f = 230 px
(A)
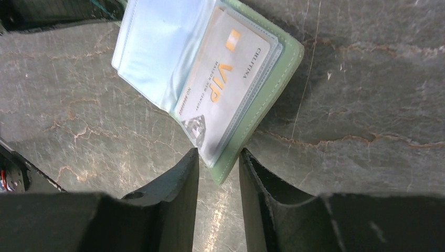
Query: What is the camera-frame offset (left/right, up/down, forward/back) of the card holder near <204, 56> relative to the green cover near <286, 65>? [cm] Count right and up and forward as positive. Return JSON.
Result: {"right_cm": -4.3, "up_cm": 1.6, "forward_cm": 3.8}
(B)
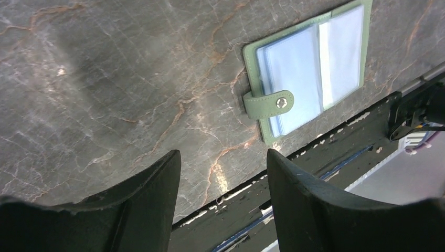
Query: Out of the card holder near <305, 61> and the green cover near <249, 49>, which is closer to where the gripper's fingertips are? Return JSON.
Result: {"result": "green cover"}
